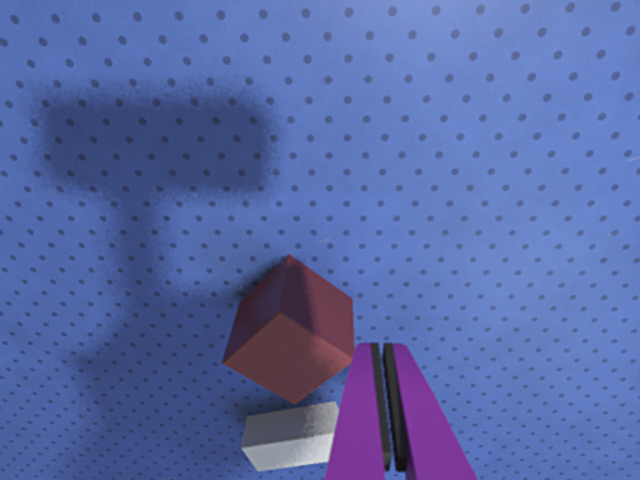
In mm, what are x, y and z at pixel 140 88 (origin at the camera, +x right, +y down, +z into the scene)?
(-67, -57, 162)

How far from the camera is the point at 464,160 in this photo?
0.172 metres

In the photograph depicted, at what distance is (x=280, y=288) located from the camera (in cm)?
18.1

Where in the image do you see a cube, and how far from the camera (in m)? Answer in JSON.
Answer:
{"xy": [291, 331], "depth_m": 0.172}

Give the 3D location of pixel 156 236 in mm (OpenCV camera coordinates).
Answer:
(-75, -1, 198)

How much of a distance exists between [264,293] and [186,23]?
110mm

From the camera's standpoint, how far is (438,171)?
17.5 cm

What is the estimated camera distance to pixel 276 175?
0.179m

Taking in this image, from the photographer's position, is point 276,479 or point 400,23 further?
point 276,479

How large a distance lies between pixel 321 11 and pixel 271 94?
0.033m

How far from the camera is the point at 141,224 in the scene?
0.639ft

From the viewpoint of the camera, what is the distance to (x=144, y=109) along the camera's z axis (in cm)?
16.6

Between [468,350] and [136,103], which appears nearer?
[136,103]

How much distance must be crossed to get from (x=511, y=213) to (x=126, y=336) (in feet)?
0.668

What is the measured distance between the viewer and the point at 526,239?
191 mm

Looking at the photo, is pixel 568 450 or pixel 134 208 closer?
pixel 134 208

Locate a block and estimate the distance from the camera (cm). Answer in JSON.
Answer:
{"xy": [290, 436], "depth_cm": 24.6}

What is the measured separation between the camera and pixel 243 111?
0.165 meters

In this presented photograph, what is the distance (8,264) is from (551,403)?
0.986 ft
